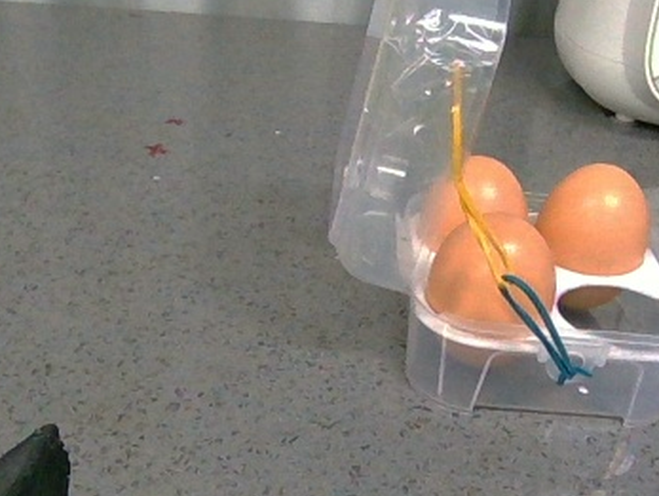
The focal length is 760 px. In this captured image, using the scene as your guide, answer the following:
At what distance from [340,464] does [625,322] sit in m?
0.110

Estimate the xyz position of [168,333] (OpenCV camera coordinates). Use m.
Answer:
(-0.060, 0.032, 0.281)

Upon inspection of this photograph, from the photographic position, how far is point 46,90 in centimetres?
51.8

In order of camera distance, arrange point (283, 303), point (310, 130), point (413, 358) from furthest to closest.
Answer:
point (310, 130)
point (283, 303)
point (413, 358)

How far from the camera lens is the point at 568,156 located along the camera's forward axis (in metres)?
0.469

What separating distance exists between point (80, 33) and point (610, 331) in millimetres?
555

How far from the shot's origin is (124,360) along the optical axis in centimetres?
26.6

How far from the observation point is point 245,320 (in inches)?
11.49

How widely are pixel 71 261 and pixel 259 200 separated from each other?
10.2 cm

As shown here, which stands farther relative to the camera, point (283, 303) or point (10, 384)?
point (283, 303)

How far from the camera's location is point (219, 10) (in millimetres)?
739

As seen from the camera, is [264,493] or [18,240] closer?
[264,493]

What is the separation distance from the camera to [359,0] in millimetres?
730

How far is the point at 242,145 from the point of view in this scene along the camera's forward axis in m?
0.449

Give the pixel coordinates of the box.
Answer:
[508,381]

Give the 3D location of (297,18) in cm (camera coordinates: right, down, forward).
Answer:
(-3.1, -21.9, 73.9)

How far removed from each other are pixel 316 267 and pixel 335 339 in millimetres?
54

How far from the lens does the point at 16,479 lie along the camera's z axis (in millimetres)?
83
